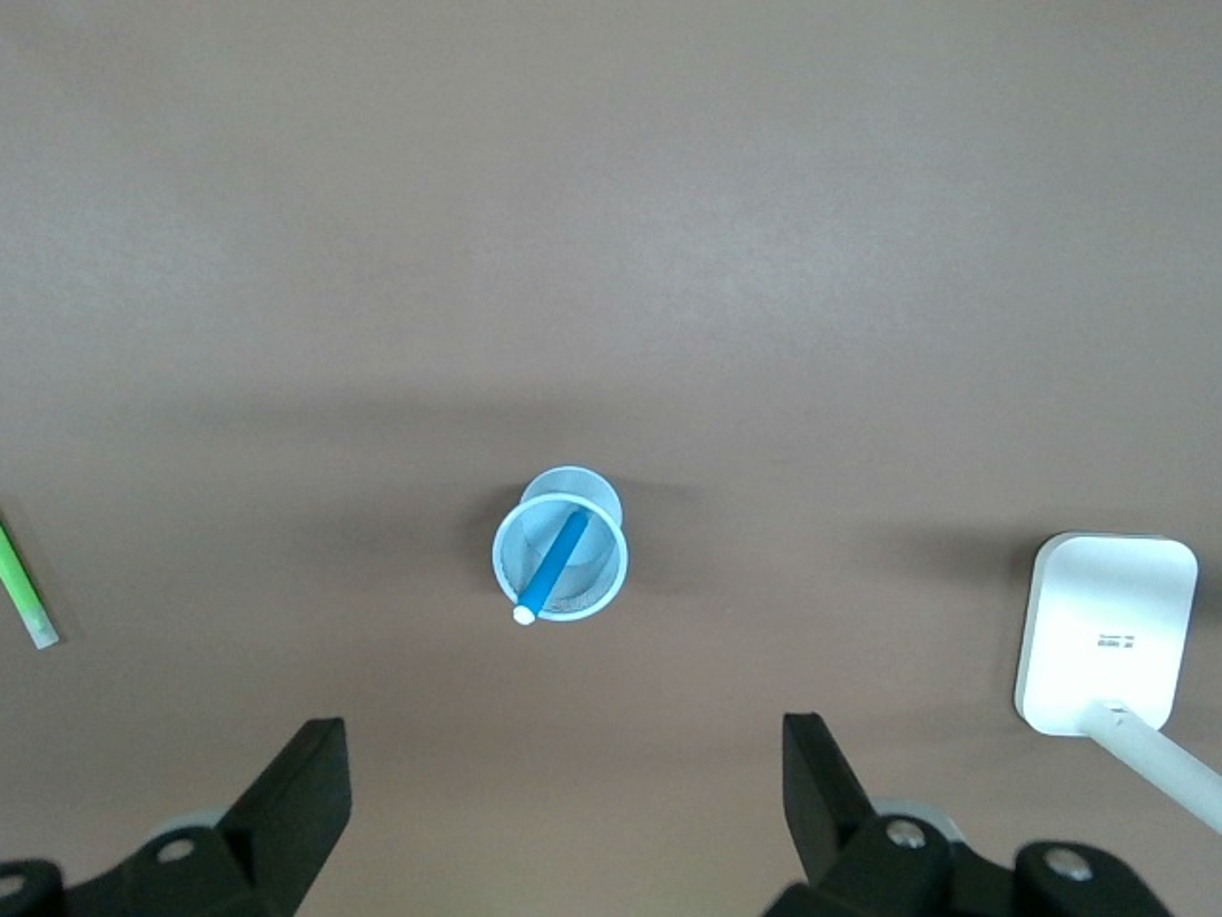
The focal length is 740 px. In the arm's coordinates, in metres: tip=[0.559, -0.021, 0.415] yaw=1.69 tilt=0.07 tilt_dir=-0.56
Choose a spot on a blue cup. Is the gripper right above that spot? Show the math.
Blue cup: pixel (562, 556)
Where the gripper would land: (620, 446)
Error right in the image ≈ -0.039 m
Error up in the image ≈ -0.067 m
Image right, in the arm's axes = (cos(yaw), sin(yaw)) = (cos(1.69), sin(1.69)) = (-0.119, 0.993)
Image up, in the arm's axes = (-sin(yaw), cos(yaw)) = (-0.993, -0.119)
Move = error right × image right + error up × image up = -0.039 × (-0.119, 0.993) + (-0.067) × (-0.993, -0.119) = (0.071, -0.031) m
Goal = tip + move = (0.559, -0.021) + (0.071, -0.031) = (0.630, -0.052) m
Length of the move = √(0.071² + (-0.031)²) = 0.077 m
Lined up (within 0.02 m)? 0.077 ≥ 0.02, so no
